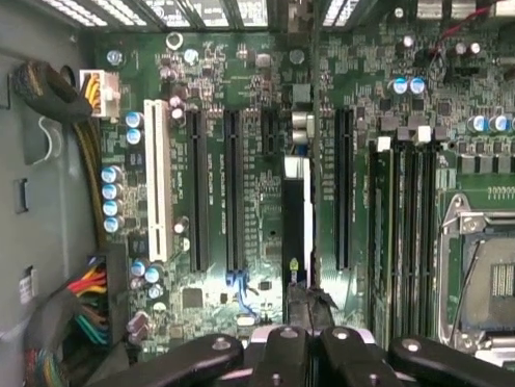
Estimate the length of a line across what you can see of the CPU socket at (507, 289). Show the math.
Real size ~ 8.0 cm
Opposite edges: (507, 210), (507, 344)
Size in pixels = 344 - 210 = 134 px
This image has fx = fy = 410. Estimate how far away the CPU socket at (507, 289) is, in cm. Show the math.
Distance = focal length * real size / size in pixels = 410 * 8.0 / 134 = 24.5 cm
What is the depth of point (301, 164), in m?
0.159
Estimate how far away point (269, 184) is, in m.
0.231
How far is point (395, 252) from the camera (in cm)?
23.5
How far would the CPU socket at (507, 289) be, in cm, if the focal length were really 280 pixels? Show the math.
Distance = focal length * real size / size in pixels = 280 * 8.0 / 134 = 16.7 cm
